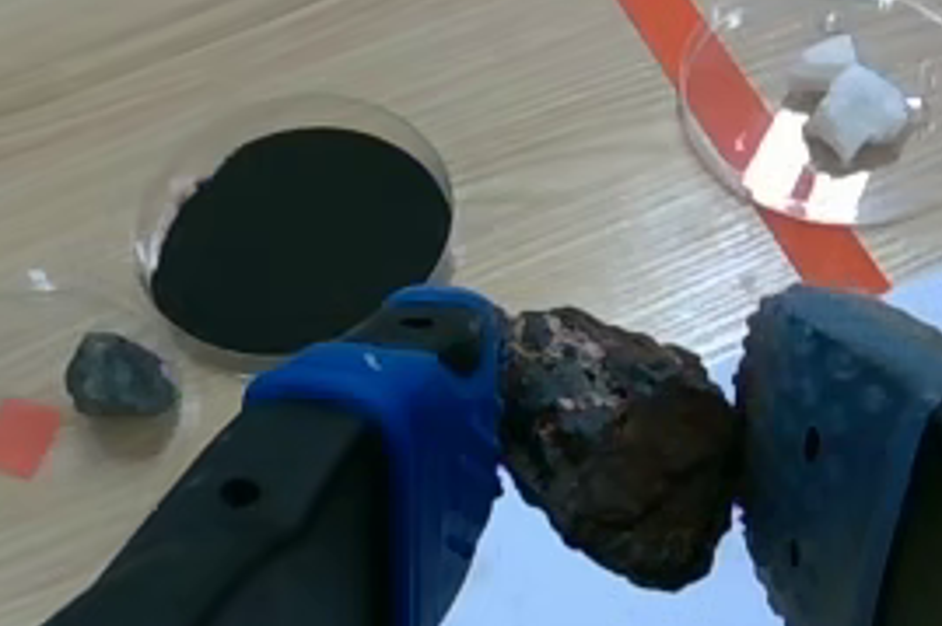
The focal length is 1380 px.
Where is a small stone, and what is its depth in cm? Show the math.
Position in the image: (117, 379)
Endpoints: (64, 375), (166, 375)
Apparent size = 166 - 64 = 102 px
Real size: about 2.6 cm
Depth = focal length * real size / apparent size = 1380 * 2.6 / 102 = 35.2 cm
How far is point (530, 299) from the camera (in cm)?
37.5
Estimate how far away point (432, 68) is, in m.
0.424
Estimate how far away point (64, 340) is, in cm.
37.9
